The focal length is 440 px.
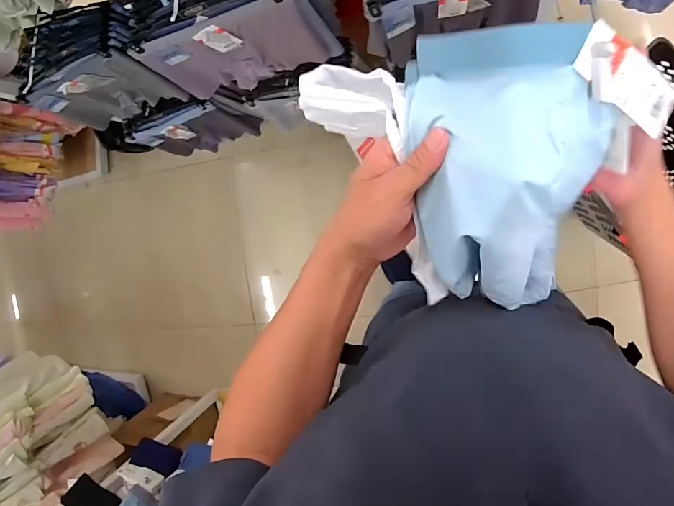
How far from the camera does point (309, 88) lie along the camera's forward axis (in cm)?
34.5

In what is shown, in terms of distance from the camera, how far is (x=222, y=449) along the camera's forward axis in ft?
1.186

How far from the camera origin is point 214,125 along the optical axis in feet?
3.747

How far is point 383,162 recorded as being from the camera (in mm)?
313

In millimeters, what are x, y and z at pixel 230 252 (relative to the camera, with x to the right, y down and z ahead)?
(-387, 3, 1568)

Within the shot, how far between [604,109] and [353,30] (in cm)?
79.3

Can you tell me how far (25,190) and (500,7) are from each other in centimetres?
134.4

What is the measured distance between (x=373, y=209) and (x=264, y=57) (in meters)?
0.611

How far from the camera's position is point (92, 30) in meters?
0.646

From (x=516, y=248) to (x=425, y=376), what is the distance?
11.9 cm

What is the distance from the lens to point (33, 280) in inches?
60.78

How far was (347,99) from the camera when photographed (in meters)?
0.327

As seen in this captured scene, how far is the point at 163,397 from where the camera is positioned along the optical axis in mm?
1655

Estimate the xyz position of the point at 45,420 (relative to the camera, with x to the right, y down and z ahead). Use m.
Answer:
(-0.839, 0.477, 0.981)

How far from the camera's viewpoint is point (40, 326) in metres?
1.565

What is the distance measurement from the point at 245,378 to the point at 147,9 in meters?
0.596

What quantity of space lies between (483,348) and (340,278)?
4.92 inches

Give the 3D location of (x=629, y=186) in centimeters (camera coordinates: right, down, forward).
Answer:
(24.4, -5.3, 31.0)
